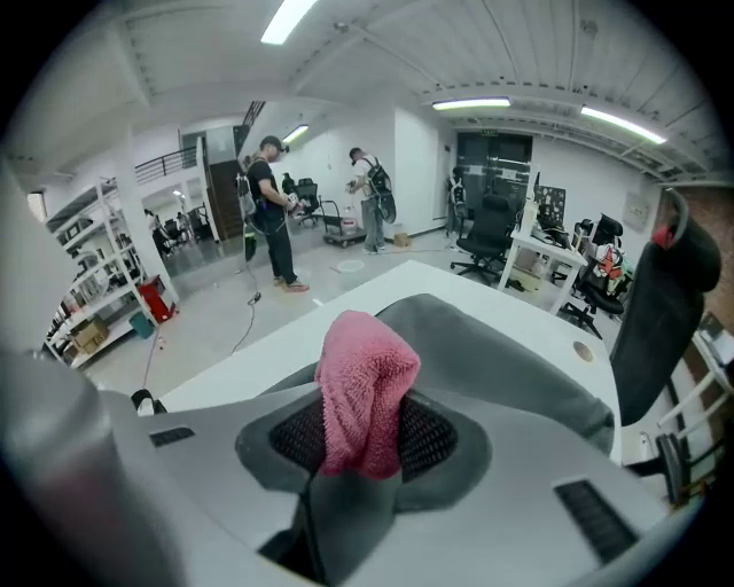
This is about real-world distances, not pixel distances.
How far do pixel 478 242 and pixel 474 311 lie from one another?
2.141 metres

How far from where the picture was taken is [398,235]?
9.975 feet

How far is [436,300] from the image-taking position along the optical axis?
0.172 meters

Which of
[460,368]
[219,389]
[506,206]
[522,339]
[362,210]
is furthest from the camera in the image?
[362,210]

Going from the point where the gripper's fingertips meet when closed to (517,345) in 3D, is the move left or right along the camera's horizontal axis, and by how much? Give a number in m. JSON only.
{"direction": "right", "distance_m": 0.143}

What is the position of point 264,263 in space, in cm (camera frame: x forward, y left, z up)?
(266.7, 171.4, 60.0)

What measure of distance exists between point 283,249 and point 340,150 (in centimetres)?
287.4

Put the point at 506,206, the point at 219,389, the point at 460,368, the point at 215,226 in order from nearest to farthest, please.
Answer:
the point at 460,368 < the point at 219,389 < the point at 506,206 < the point at 215,226

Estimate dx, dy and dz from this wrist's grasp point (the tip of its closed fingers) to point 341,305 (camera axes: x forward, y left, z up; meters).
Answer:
(0.255, 0.044, 0.038)

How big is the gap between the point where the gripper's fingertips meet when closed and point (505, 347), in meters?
0.132

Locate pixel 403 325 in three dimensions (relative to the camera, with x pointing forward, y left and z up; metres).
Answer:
(0.164, -0.036, -0.026)

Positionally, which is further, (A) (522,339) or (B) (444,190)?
(B) (444,190)

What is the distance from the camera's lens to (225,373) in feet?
0.715

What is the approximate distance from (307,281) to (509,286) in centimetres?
259.1

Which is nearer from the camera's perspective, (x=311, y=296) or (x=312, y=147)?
(x=311, y=296)

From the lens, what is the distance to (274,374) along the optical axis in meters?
0.226

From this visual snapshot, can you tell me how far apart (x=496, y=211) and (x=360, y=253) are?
6.771 feet

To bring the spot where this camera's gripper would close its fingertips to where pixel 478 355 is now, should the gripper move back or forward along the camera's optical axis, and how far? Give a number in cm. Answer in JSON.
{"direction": "forward", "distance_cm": 2.6}

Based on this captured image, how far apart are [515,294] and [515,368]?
7.755 ft

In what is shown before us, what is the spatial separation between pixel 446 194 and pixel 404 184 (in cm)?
188.7

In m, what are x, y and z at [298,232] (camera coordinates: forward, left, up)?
(3.800, 1.578, 1.567)

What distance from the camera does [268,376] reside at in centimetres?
22.2

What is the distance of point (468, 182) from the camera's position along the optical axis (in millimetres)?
3648

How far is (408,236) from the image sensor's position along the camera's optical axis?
3.422 meters

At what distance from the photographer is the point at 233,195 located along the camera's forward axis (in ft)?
12.421

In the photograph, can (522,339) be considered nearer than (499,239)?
Yes

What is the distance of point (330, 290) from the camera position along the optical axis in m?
1.902
